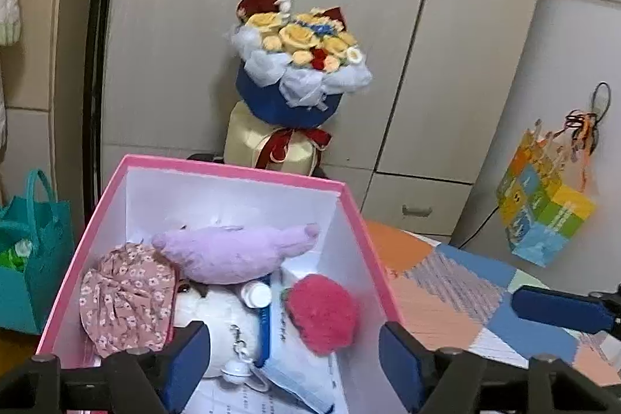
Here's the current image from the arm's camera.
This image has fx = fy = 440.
> Do you know how wide the pink plush at pixel x=322, y=309 is in centimetres? Leave out the unit.
4.8
> Can you tell how far the flower bouquet is from the camera in centimetres? Leave out the unit.
68.9
> Which is the more faraway one, the pink box or the pink plush at pixel x=322, y=309?
pink box
